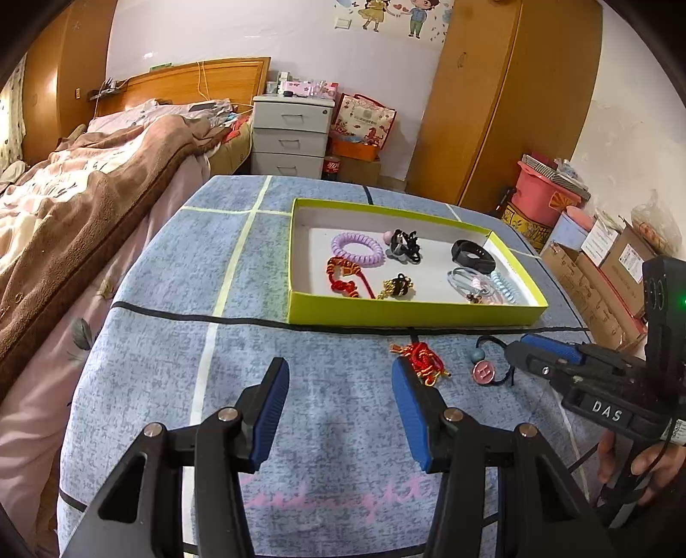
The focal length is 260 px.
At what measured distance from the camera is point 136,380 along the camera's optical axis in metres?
0.13

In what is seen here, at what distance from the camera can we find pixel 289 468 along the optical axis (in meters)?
0.12

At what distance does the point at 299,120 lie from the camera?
1.05 m

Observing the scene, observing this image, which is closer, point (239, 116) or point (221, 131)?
point (221, 131)

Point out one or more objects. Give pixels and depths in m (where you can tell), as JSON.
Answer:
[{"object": "red knotted cord bracelet", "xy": [422, 359]}, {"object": "blue-grey patterned tablecloth", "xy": [172, 275], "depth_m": 0.201}]

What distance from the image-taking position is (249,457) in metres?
0.06

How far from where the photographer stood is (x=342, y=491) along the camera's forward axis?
0.12 meters

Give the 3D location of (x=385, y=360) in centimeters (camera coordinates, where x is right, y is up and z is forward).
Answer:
(3.3, -4.7, 18.6)

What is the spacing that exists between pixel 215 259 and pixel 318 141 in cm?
118.0

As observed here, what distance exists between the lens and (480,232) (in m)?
0.33

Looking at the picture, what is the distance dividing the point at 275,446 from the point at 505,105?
123.2 centimetres

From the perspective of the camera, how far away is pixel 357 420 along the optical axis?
151 millimetres

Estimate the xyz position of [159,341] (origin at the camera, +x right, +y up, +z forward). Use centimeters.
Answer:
(-12.7, -3.2, 15.3)

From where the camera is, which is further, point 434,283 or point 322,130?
point 322,130

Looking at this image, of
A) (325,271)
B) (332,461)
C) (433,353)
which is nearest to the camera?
(332,461)

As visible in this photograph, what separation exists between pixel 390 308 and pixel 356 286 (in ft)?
0.14

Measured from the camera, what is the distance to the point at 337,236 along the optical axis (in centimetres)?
27.2

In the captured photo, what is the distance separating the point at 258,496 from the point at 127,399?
0.10 metres
